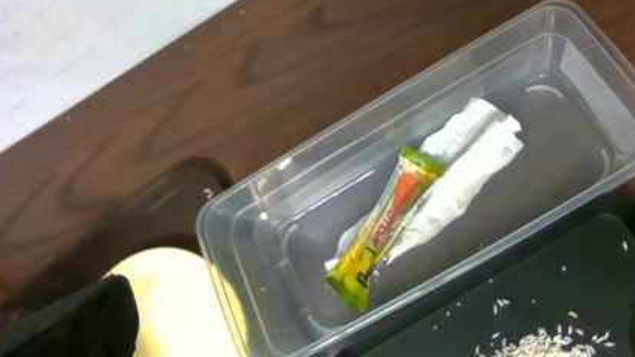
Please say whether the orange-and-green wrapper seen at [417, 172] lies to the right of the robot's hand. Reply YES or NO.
YES
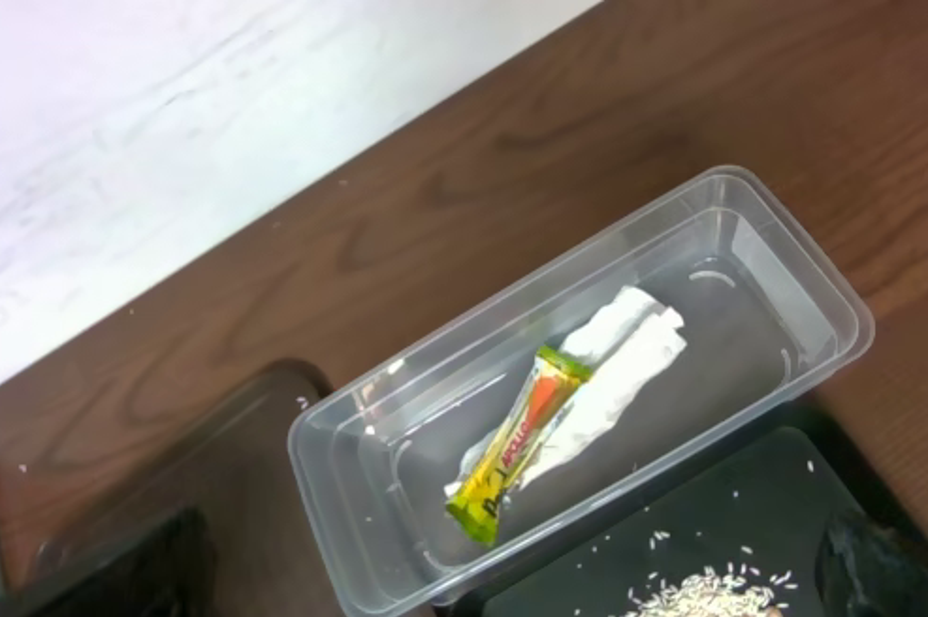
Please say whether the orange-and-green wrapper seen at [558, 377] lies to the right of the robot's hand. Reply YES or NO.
YES
